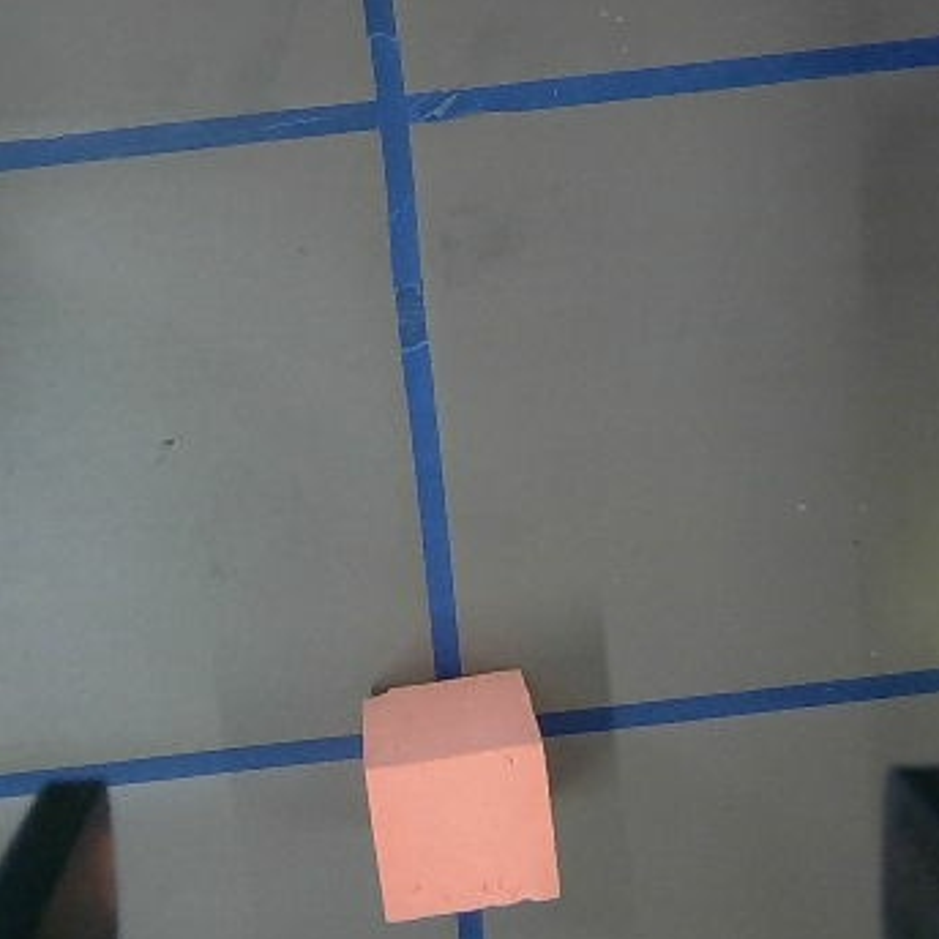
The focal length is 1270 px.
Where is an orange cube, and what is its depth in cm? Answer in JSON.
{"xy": [454, 746], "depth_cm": 43.8}
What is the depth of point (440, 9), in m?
0.436
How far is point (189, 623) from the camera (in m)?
0.480
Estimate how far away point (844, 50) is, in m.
0.443
